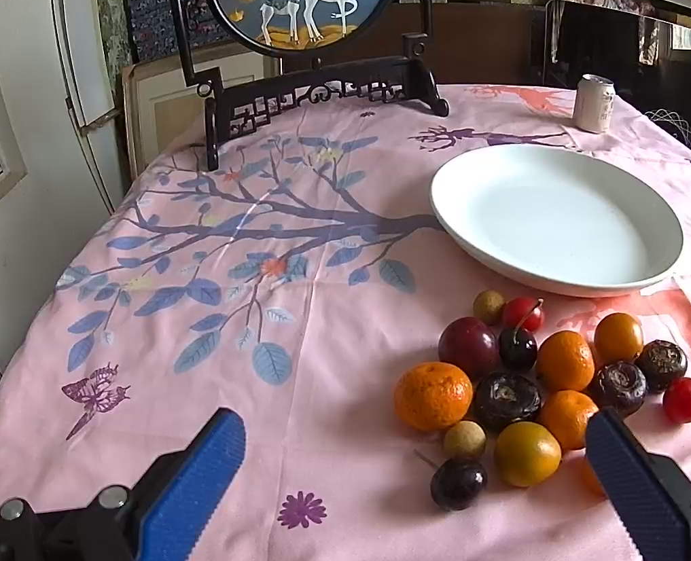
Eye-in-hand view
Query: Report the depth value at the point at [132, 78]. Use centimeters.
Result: around 128.9 cm
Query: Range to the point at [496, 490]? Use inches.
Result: around 7.8 in
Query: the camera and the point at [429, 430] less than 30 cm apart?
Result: yes
